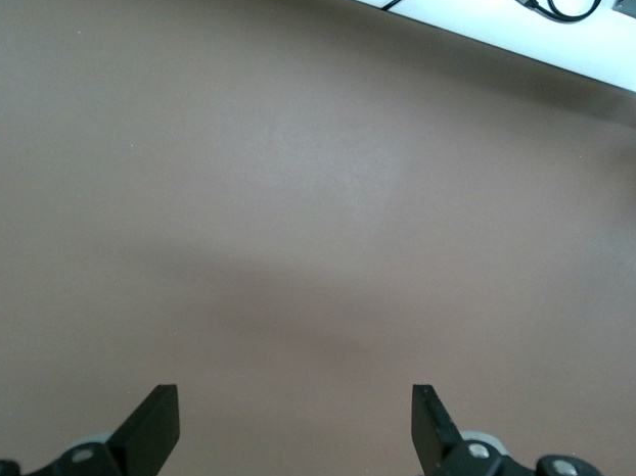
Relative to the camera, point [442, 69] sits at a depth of 57.3 cm.
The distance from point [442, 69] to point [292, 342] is 46.0 cm.
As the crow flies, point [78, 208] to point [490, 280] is 62.3 cm.
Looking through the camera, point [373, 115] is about 57.5 cm away.
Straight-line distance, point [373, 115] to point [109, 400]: 58.7 cm.
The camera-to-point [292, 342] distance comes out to 60.4 cm.
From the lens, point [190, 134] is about 56.9 cm away.
